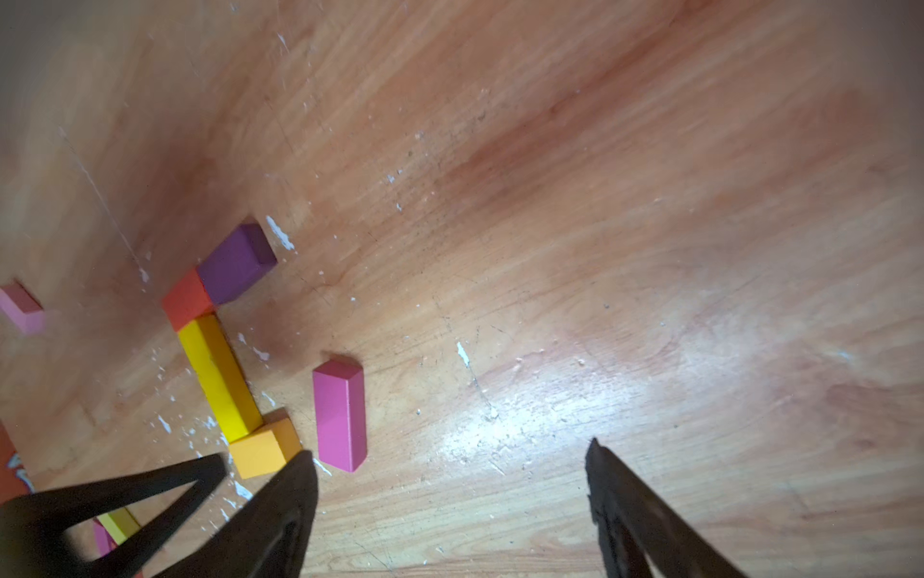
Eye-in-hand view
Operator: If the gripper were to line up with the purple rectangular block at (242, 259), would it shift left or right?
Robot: I'd say left.
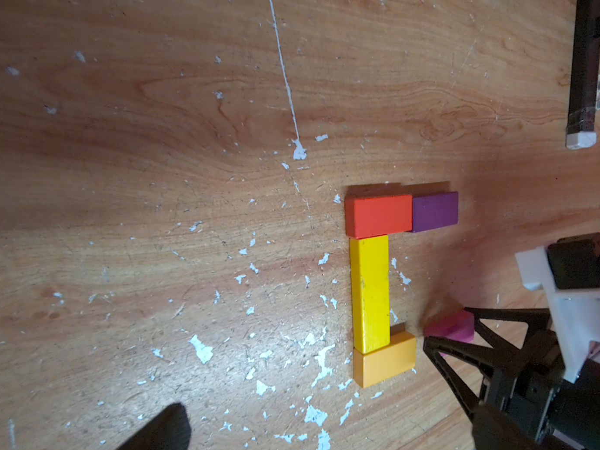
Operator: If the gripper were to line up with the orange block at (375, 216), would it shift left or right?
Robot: I'd say right.
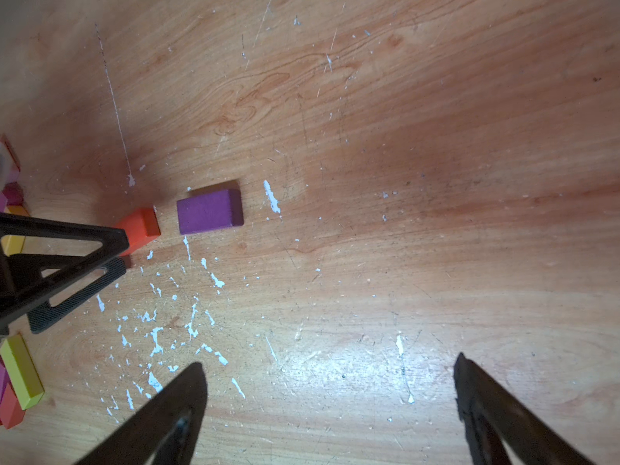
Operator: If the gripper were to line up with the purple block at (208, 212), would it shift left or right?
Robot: I'd say left.
